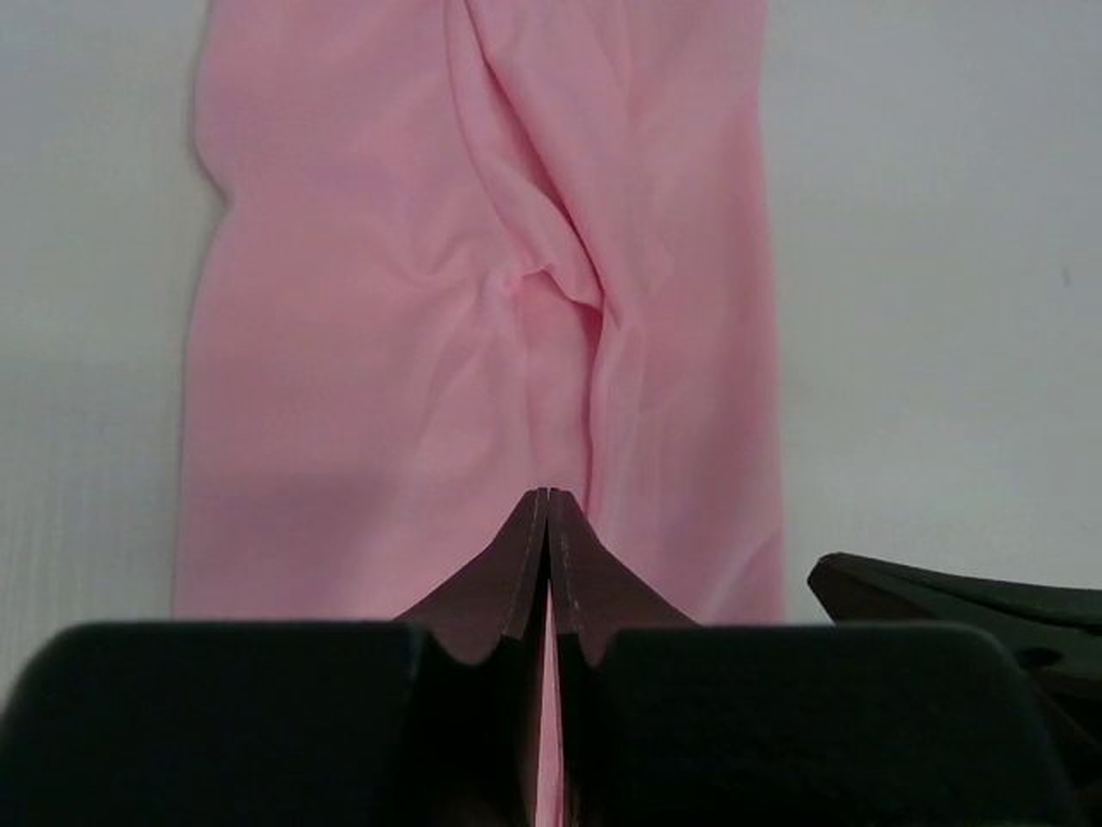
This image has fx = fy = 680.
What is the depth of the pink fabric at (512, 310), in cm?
25.8
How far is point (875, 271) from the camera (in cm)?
31.5
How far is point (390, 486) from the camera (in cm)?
21.9
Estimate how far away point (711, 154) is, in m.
0.282
